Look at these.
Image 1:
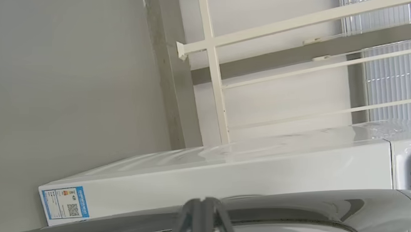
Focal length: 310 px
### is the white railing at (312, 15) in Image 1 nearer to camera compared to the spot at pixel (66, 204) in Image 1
Nope

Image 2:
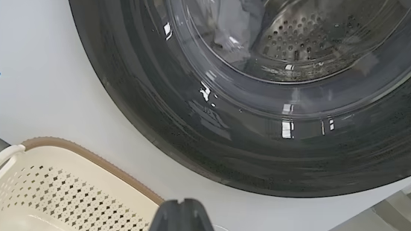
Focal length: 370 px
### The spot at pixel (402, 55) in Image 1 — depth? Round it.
1.04 metres

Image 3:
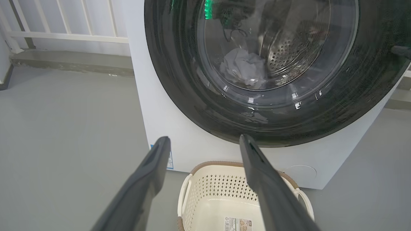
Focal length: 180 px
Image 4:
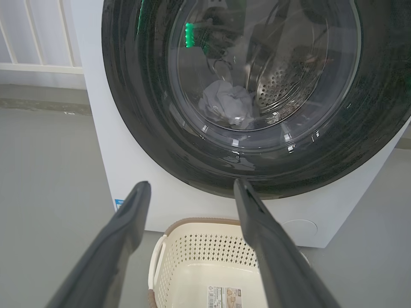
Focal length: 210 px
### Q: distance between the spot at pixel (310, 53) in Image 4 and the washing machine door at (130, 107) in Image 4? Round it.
0.30 metres

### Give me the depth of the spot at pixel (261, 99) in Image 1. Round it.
1.21 metres

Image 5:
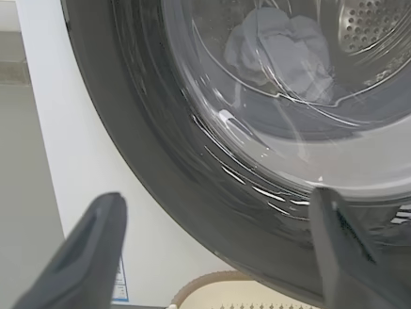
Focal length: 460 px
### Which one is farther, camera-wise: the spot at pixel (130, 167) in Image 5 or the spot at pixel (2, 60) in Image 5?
The spot at pixel (2, 60) in Image 5

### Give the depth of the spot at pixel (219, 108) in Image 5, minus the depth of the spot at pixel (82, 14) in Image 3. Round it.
-0.50 metres

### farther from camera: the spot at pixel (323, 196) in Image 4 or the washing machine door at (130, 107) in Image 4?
The spot at pixel (323, 196) in Image 4

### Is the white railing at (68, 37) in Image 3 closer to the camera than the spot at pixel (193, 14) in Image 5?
Nope

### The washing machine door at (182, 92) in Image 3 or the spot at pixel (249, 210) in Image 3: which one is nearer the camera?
The washing machine door at (182, 92) in Image 3

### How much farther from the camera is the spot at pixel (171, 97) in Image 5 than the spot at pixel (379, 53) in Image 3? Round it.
0.17 metres

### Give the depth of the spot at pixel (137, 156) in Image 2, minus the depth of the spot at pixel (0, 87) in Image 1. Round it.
-0.09 metres

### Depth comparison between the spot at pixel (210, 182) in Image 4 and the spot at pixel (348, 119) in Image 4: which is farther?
The spot at pixel (210, 182) in Image 4

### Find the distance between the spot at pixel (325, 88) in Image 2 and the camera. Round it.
0.45 metres

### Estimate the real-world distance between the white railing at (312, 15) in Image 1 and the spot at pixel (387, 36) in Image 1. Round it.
0.27 metres

